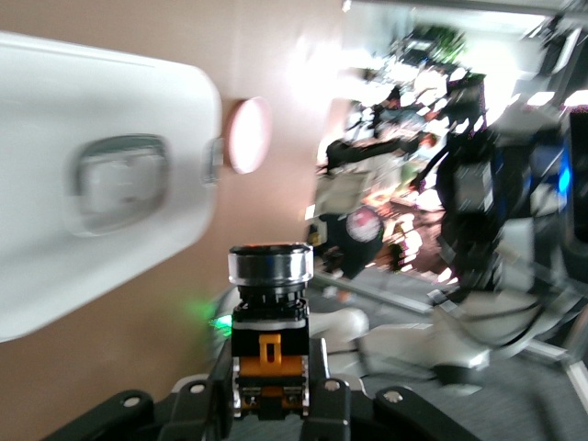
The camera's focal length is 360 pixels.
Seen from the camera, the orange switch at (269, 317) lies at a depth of 13.4cm.
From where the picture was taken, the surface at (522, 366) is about 128.2cm away.
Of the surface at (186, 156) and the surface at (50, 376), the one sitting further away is the surface at (50, 376).
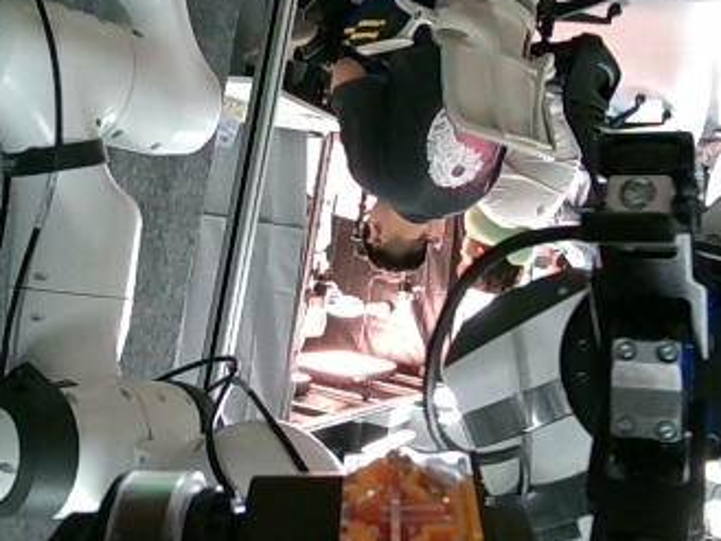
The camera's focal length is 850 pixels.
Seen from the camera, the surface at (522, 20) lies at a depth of 247.0cm.
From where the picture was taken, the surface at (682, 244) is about 28.7cm away.
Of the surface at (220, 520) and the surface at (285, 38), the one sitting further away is the surface at (285, 38).
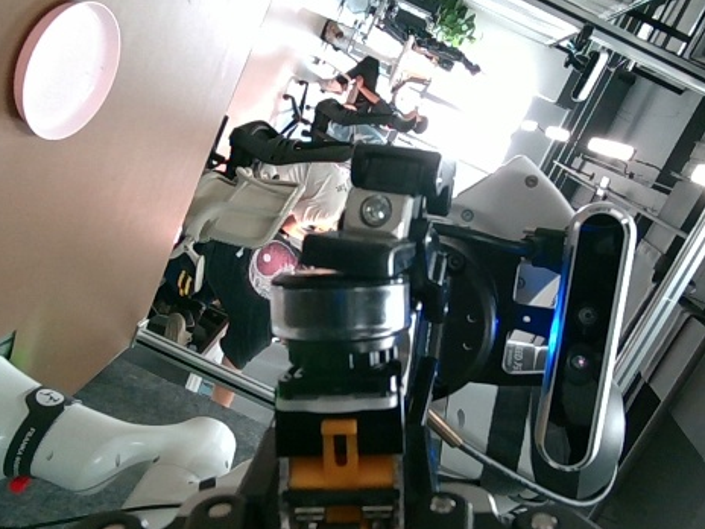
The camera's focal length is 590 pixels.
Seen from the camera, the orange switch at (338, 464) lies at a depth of 13.7cm.
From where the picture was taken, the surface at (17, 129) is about 74.5cm away.
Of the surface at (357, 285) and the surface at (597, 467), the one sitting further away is the surface at (597, 467).
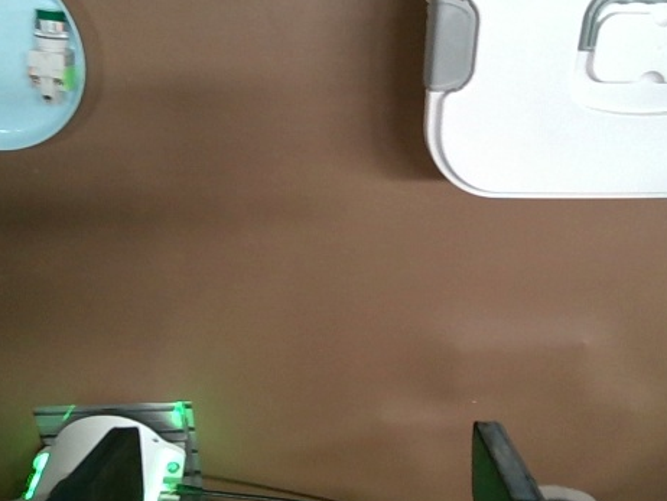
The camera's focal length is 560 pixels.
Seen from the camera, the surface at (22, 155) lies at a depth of 56.4cm.
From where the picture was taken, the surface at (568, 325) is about 69.8cm away.
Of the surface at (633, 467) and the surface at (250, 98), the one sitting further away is the surface at (633, 467).
